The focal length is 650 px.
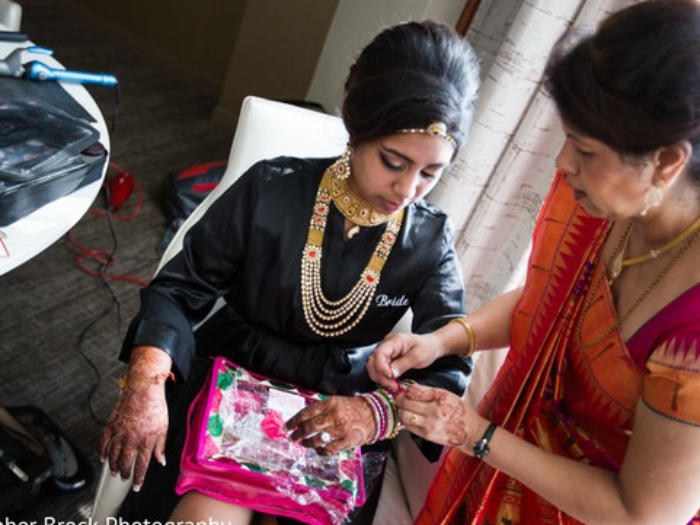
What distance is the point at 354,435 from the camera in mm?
1140

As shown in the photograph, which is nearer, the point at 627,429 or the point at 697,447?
the point at 697,447

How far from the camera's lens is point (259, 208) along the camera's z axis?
1.33m

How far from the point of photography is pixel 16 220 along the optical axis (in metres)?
1.22

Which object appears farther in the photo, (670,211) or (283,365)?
(283,365)

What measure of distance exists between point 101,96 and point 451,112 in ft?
9.82

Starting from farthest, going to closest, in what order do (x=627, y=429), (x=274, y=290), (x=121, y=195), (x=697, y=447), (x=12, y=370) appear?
(x=121, y=195) > (x=12, y=370) > (x=274, y=290) > (x=627, y=429) > (x=697, y=447)

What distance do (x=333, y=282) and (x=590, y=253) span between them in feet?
1.66

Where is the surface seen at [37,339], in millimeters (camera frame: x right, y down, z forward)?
(-1019, 251, 2109)

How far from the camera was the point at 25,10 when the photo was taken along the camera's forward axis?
14.2ft

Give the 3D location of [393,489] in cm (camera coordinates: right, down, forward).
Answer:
(10, 50, 143)

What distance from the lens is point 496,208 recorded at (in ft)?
6.48

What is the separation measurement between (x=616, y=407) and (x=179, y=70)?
3.88m

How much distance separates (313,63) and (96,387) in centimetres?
225

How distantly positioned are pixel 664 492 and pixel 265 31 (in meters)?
3.28

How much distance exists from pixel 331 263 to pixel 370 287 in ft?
0.33

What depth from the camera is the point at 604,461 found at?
1.12m

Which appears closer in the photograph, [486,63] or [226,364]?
[226,364]

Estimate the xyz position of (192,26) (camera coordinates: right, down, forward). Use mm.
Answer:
(-1020, -1529, 4197)

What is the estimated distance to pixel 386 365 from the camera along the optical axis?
1.24 metres

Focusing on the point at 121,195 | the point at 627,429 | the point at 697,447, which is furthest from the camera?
the point at 121,195

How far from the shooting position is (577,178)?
3.35 ft

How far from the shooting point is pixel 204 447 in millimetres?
1112
